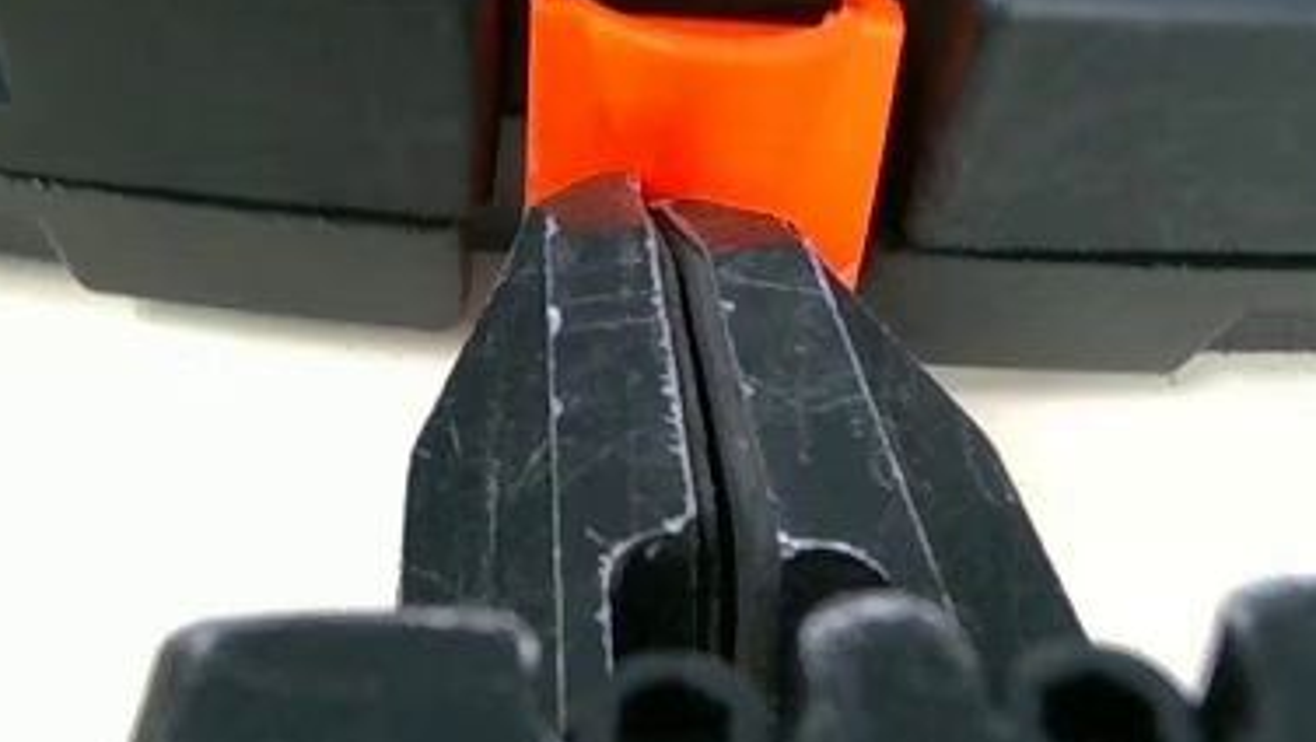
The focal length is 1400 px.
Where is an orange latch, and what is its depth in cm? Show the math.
Pixel: (708, 99)
Opposite edges: (525, 105), (892, 125)
Size in the image = sqrt((892 - 525)^2 + (125 - 105)^2) = 368 px
Actual size: about 2.7 cm
Distance = focal length * actual size / size in the image = 1400 * 2.7 / 368 = 10.3 cm
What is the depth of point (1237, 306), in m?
0.13
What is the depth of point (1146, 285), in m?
0.13
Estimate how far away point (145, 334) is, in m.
0.14
